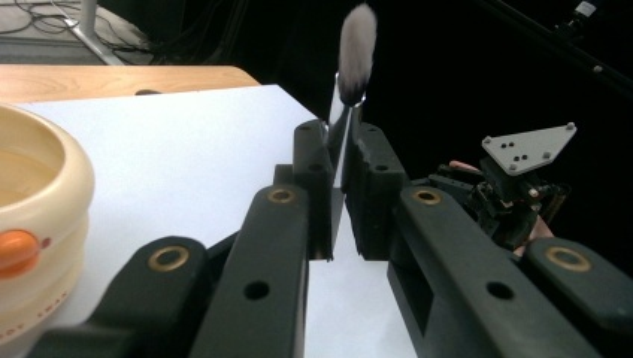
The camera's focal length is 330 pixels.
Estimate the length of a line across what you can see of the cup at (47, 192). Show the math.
True span ≈ 10.7 cm
Endpoints: (47, 120), (47, 315)
Apparent span = 315 − 120 = 195 px
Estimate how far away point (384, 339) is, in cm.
30.3
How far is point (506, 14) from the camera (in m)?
1.003
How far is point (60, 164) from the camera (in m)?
0.180
